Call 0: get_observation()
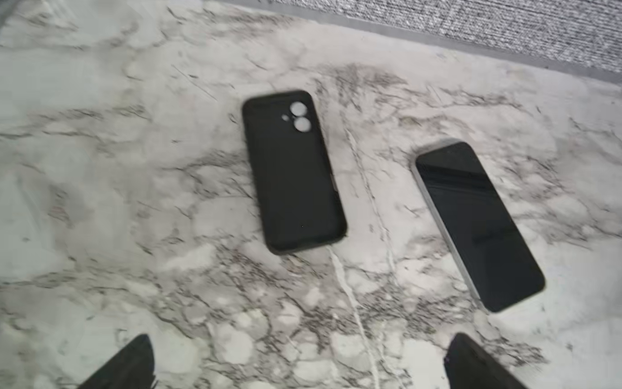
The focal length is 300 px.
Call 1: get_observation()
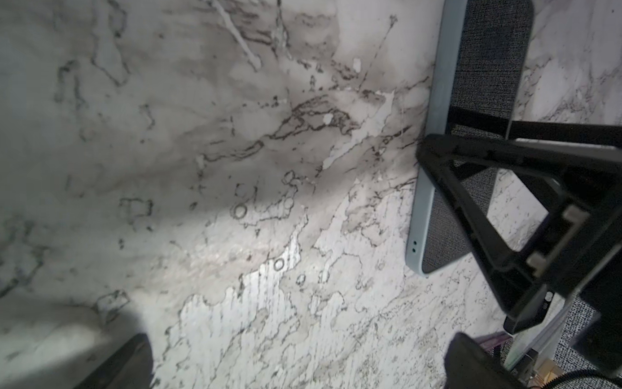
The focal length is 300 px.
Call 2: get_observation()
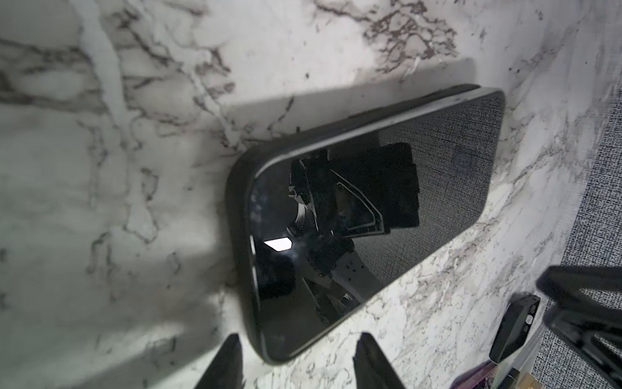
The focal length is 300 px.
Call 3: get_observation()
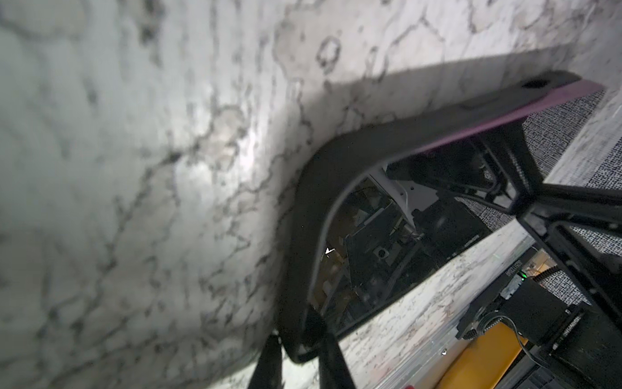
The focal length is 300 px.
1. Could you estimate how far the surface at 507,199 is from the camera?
Its depth is about 5.7 inches.
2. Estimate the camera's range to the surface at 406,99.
The surface at 406,99 sits about 2.9 inches away.
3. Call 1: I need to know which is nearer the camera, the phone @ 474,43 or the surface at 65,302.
Pretty sure it's the surface at 65,302.
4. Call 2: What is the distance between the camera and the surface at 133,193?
It's 2.8 inches away.
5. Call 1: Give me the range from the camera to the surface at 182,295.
4.0 inches or so.
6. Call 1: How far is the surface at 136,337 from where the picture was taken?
It's 3.7 inches away.
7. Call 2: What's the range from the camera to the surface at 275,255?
Estimated at 3.5 inches.
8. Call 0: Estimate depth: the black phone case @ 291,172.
I'd estimate 11.1 inches.
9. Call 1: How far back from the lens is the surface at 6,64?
2.4 inches or so.
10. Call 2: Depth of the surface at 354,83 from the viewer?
Maybe 4.3 inches.
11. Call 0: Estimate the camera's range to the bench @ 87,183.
9.9 inches.
